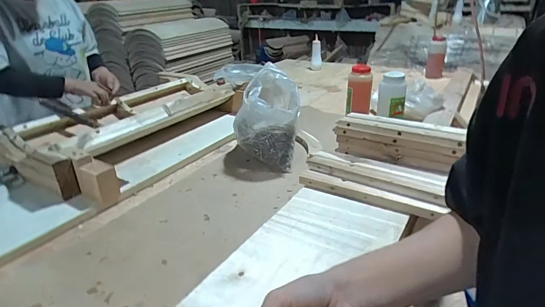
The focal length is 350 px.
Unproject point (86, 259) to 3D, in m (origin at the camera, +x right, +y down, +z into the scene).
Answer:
(-0.357, 0.204, 0.672)

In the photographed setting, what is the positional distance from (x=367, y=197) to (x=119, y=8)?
2.194m

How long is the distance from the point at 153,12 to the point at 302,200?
7.053 feet

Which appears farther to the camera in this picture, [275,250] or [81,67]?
[81,67]

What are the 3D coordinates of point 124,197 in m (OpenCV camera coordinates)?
(-0.362, 0.109, 0.859)

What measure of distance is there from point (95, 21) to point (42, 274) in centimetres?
199.7

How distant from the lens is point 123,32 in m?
2.192

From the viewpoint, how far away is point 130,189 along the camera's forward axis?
0.881m

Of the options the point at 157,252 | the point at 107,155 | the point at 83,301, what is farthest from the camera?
the point at 107,155

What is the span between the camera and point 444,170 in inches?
31.58

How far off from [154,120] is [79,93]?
0.298 meters

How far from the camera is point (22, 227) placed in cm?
73.3

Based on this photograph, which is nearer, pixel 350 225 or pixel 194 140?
pixel 350 225

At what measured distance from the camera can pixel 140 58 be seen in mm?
2203

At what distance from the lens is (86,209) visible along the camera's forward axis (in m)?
0.800

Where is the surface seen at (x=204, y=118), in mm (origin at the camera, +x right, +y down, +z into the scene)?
(-243, -125, 1255)

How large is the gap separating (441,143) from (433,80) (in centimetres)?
115.4

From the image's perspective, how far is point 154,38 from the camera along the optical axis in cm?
208.5

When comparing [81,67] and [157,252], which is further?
[81,67]

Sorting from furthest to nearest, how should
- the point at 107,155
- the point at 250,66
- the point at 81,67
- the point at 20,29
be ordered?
the point at 250,66
the point at 81,67
the point at 20,29
the point at 107,155

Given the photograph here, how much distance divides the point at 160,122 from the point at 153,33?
1199mm

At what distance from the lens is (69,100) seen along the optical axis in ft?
3.769

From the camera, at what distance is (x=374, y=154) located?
894mm
